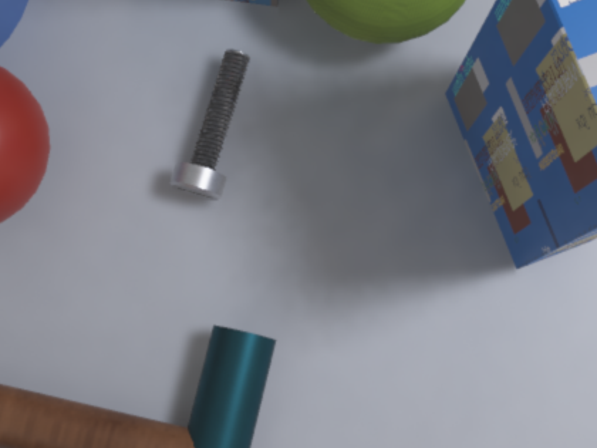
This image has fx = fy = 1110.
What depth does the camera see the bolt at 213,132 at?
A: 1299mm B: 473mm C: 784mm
B
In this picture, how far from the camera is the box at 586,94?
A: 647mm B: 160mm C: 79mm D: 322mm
D
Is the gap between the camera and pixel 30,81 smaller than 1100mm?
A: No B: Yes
B
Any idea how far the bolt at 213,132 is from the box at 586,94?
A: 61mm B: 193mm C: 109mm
B
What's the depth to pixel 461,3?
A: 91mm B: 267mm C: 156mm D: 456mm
D
